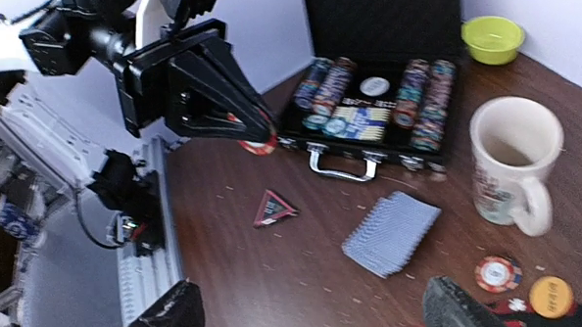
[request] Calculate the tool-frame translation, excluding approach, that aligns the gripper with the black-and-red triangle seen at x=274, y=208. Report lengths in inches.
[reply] Left: 2.0 inches / down: 8.9 inches
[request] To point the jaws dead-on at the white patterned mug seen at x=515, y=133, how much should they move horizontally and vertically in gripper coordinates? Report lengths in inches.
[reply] Right: 9.0 inches / down: 2.0 inches
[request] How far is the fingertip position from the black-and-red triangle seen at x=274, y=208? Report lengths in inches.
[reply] 16.1 inches
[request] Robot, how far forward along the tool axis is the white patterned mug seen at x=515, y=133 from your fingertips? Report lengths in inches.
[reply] 8.9 inches
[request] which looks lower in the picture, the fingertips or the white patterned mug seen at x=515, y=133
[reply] The fingertips
